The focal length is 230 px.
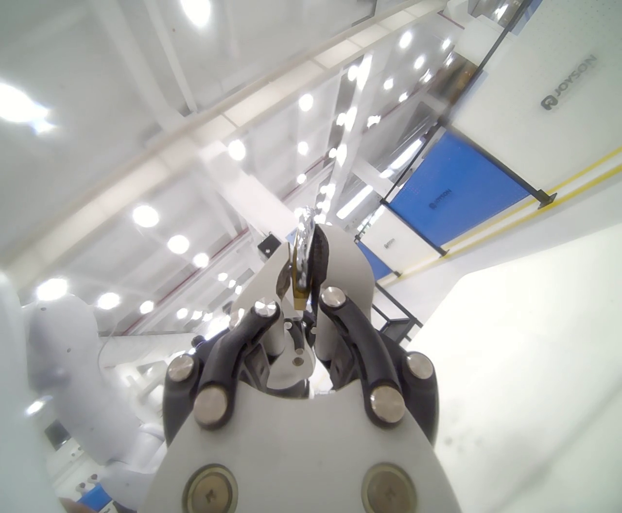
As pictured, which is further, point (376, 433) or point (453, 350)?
point (453, 350)

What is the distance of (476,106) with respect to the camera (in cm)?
182.2

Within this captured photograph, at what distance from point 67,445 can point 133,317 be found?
80.40 inches

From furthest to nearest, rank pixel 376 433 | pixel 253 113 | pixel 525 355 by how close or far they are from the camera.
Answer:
pixel 253 113 → pixel 525 355 → pixel 376 433

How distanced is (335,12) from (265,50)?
3.767ft

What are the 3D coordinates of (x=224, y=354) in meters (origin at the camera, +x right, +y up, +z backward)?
(-0.025, -0.033, -0.072)

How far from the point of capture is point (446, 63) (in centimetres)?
422.6

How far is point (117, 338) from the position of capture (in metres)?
3.69

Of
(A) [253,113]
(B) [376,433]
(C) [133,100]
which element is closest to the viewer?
(B) [376,433]

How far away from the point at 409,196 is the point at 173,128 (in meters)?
2.92

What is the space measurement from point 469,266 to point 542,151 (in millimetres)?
1155

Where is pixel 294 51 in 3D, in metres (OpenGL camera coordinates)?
(-0.137, 2.459, -2.826)

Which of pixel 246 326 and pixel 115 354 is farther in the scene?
pixel 115 354

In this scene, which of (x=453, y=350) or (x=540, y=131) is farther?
(x=540, y=131)

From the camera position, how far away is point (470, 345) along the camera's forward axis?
0.41 metres

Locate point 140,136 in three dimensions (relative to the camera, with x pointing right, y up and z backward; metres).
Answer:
(-1.677, 1.128, -2.304)

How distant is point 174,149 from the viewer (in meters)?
2.33

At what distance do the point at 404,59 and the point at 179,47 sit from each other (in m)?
3.58

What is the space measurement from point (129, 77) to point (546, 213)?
11.975 ft

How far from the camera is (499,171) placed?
2047 mm

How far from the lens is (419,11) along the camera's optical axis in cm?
313.3

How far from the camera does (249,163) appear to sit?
11.098 feet

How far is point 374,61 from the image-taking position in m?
3.21
